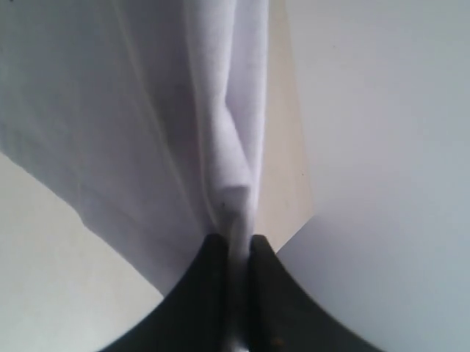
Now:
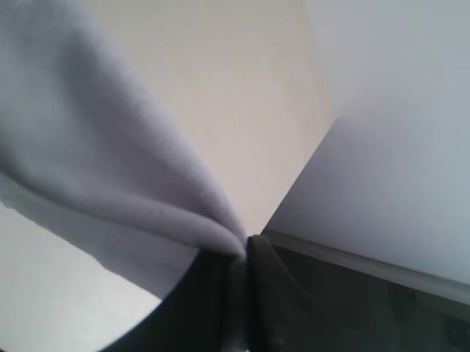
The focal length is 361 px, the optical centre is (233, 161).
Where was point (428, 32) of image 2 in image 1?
[413, 143]
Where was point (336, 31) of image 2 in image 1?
[318, 122]
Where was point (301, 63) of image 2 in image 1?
[275, 147]
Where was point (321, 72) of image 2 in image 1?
[297, 161]
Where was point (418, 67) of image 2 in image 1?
[399, 177]
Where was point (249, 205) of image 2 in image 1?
hidden
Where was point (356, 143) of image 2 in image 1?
[326, 244]
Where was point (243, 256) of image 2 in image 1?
on the gripper
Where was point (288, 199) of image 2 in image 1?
hidden
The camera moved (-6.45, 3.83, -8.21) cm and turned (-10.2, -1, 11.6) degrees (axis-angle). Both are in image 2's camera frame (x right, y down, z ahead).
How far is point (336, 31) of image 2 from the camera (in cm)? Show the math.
In image 1: (318, 122)
Lens distortion: small
With the camera's turn undone = (318, 122) rotated by (10.2, 1, -11.6) degrees = (312, 37)
Shift in x = 312 − 336 = -24 px
Pixels from centre = 312 − 233 = 79 px
Depth = (focal length × move right − pixels from centre × move ahead) / shift = (361 × (-6.45) − 79 × (-8.21)) / (-24) = (-2328.45 − (-648.59)) / (-24) = -1679.86 / (-24) = 70.0 cm
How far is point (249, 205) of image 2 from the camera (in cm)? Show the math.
In image 1: hidden, so can't triangulate
Estimated depth ≈ 62.7 cm
